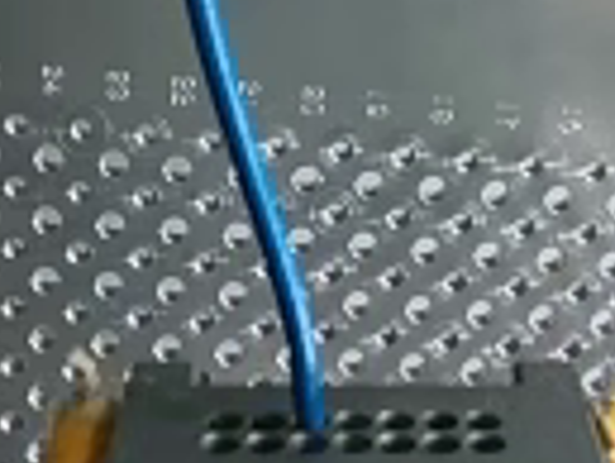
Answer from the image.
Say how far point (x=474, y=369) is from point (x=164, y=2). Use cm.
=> 15.4
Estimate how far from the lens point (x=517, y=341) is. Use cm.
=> 46.4
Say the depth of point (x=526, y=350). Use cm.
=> 46.3
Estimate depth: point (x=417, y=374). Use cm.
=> 46.6
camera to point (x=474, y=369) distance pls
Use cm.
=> 46.6
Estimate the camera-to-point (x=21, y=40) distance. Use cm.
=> 43.5
